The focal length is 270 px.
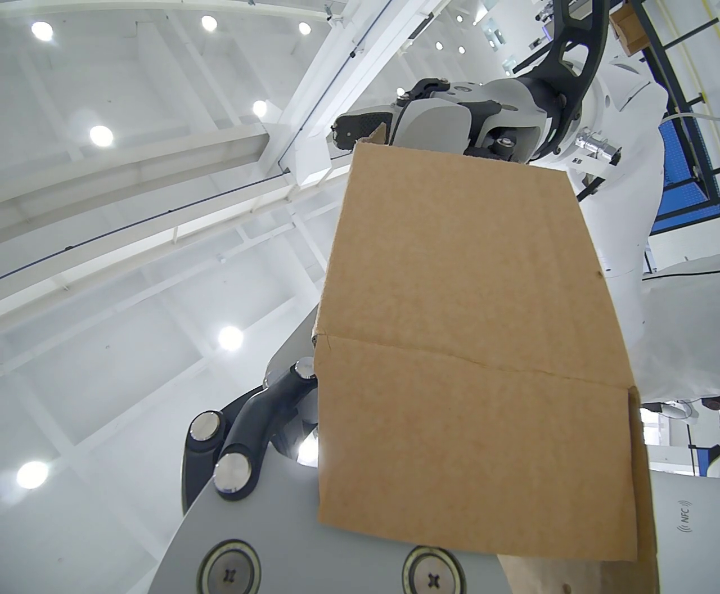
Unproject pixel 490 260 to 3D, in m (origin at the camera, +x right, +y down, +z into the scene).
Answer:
(0.040, -0.008, 0.071)

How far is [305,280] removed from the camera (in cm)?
417.3

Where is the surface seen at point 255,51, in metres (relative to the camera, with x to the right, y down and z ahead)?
(-1.314, -3.717, 3.980)

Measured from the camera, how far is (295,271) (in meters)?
4.15

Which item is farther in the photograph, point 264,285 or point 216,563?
point 264,285

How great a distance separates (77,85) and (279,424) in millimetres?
4813

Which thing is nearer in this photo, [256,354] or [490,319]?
[490,319]

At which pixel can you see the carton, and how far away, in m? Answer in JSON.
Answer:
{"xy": [467, 349], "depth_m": 0.059}

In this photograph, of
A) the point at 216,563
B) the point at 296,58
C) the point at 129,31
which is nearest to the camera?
the point at 216,563

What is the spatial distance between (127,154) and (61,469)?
142.93 inches

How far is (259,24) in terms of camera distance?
3.93 metres

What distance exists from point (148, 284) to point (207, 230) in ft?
3.35

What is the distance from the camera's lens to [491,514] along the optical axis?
4.6 centimetres

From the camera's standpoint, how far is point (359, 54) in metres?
3.04

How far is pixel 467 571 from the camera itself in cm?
4.3

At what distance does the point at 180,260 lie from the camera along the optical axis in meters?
3.69

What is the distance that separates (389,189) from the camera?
0.273 feet

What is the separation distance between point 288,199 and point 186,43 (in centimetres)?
241.7
